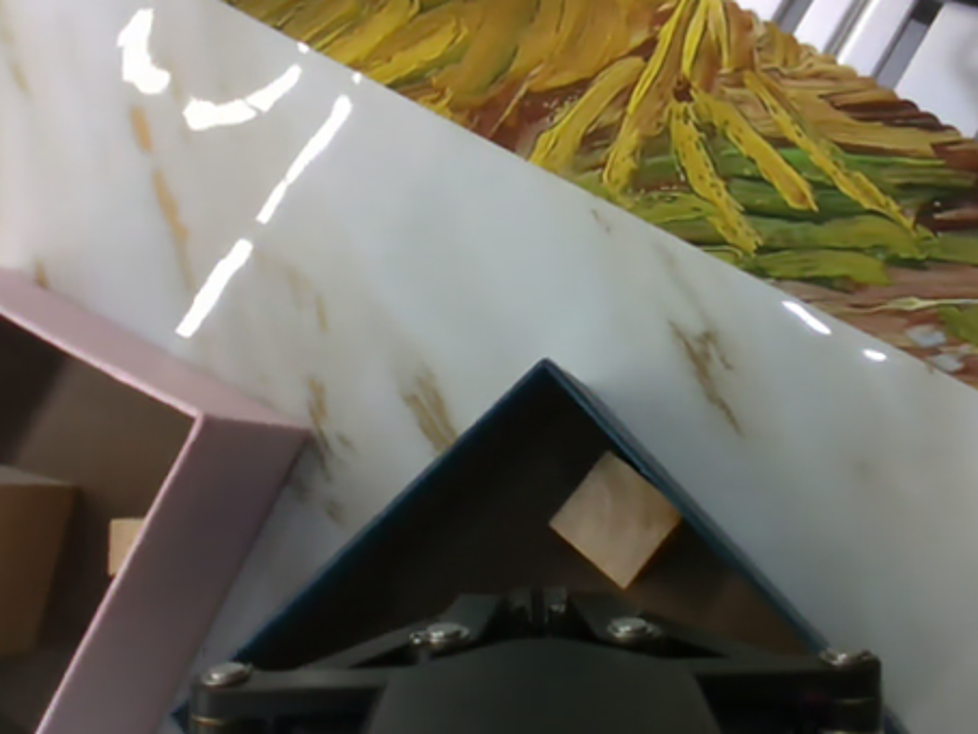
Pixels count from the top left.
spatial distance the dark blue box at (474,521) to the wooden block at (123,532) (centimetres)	11.9
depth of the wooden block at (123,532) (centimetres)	33.2
